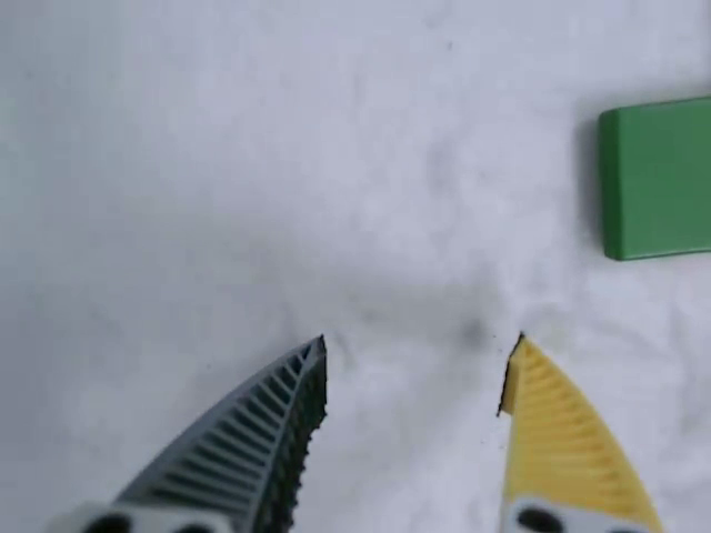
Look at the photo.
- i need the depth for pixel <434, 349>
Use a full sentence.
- Measured from the camera, pixel <434, 349> is 13.5cm away.
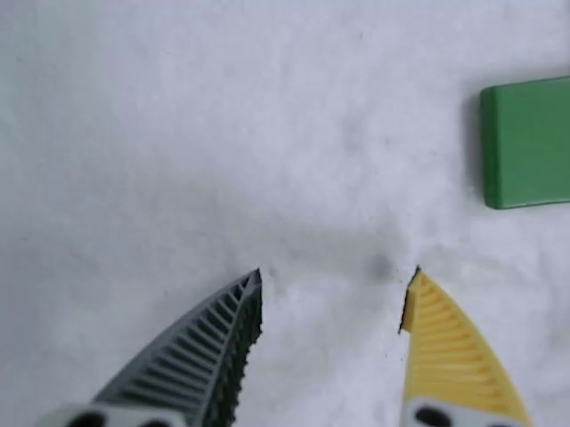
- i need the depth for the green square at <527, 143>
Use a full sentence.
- Measured from the camera, the green square at <527, 143> is 11.4cm away.
